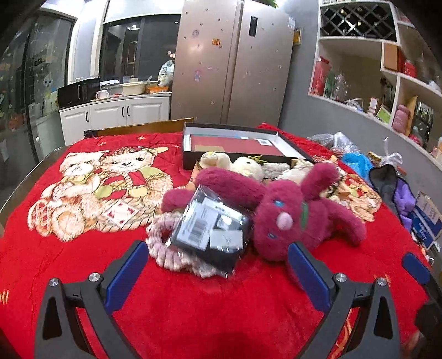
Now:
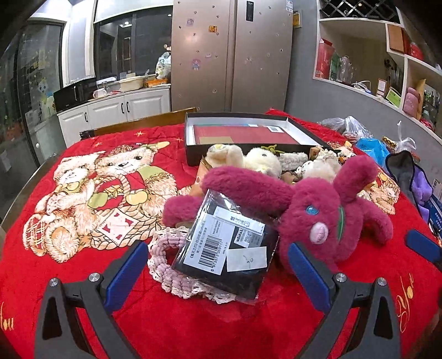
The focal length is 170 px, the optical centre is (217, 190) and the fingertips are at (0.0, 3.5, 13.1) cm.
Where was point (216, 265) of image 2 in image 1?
[202, 242]
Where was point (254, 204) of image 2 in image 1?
[233, 197]
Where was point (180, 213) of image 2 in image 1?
[176, 201]
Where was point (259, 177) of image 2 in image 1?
[239, 177]
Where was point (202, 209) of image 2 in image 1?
[193, 199]
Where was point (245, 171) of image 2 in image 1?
[228, 171]
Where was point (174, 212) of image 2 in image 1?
[171, 200]
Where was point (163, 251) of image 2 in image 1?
[160, 233]
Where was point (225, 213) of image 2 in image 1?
[211, 203]
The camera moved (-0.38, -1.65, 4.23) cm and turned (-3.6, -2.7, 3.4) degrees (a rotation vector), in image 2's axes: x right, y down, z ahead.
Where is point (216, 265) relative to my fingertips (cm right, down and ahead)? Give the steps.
Match in image 1: (202, 242)
Lens distortion: too large to triangulate
Depth ~ 12.0 cm
Right of the camera ~ 0.0 cm
Down from the camera ~ 5.7 cm
From the fingertips = (right, down, depth) - fingertips = (0.0, 5.7, 12.0) - (0.0, 3.5, 13.1) = (0.0, 2.2, -1.1) cm
Is that point where the fingertips would close? no
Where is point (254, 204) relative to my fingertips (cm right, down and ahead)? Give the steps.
Match in image 1: (233, 197)
Lens distortion: small
Corrected for the turn = (233, 197) rotated by (3.6, 2.7, -3.4) degrees = (241, 185)
Shift in y = 185 - 204 = -19 px
Pixels from centre = 185 - 190 = -5 px
Depth = (focal length * move down - pixels from centre * move ahead) / shift = (170 * (-1.65) - (-5) * 4.23) / (-19) = (-280.5 - (-21.15)) / (-19) = -259.35 / (-19) = 13.7 cm
Right of the camera = (x - centre x) * depth / focal length = (254 - 217) * 13.7 / 170 = 3.0 cm
Down from the camera = (y - centre y) * depth / focal length = (204 - 190) * 13.7 / 170 = 1.1 cm
From the fingertips = (right, down, depth) - fingertips = (3.0, 1.1, 13.7) - (0.0, 3.5, 13.1) = (3.0, -2.4, 0.6) cm
Is that point where the fingertips would close? no
